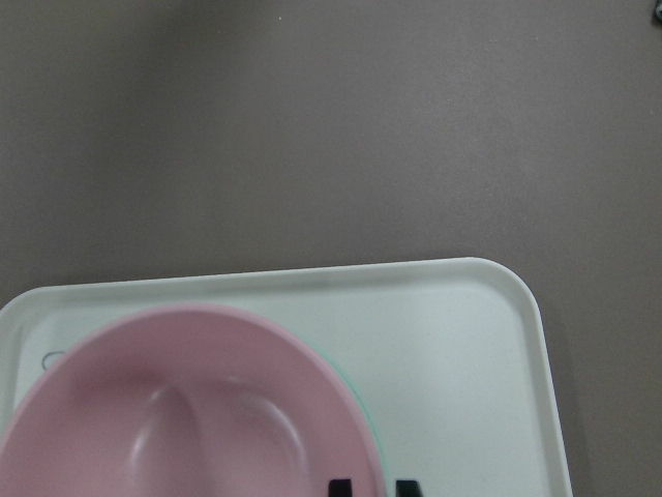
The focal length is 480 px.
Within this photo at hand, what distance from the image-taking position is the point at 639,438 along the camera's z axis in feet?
0.792

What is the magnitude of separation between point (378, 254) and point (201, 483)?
0.487ft

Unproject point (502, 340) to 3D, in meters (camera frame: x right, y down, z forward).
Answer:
(0.092, 0.050, 0.258)

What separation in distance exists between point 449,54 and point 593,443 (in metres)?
0.243

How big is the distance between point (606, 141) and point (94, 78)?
0.335 m

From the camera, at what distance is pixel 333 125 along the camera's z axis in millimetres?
304

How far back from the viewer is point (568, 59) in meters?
0.306

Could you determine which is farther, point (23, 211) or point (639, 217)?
point (23, 211)

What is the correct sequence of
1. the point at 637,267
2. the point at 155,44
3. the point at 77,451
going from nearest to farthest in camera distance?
the point at 77,451, the point at 637,267, the point at 155,44

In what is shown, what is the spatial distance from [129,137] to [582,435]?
0.317m

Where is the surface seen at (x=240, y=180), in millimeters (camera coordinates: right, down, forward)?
(-57, -41, 298)

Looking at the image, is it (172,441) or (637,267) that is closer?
(172,441)

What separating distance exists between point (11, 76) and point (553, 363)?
396 mm

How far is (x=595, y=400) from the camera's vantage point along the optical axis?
24.8cm

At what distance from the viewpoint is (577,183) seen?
0.927 ft

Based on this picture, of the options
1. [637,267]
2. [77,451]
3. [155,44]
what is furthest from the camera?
[155,44]

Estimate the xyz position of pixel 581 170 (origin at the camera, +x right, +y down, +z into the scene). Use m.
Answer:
(0.149, -0.046, 0.285)

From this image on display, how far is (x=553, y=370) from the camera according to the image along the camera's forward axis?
254 mm

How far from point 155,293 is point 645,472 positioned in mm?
275

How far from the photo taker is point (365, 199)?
0.947 feet

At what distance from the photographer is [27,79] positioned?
1.088 feet

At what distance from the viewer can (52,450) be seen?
19.4 cm

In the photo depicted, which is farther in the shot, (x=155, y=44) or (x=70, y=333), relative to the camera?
(x=155, y=44)
